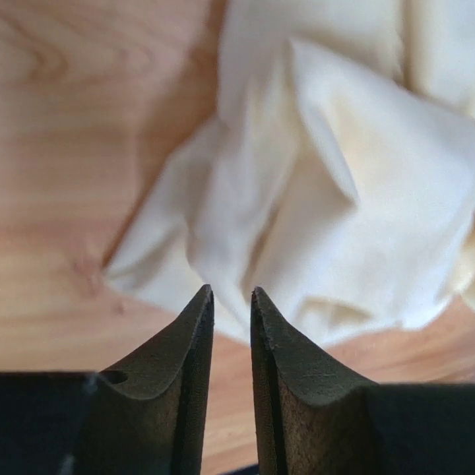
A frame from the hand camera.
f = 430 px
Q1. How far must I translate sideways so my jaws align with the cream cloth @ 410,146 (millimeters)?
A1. I'd say 72 millimeters to the right.

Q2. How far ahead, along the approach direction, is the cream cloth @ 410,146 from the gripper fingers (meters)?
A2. Looks like 0.060 meters.

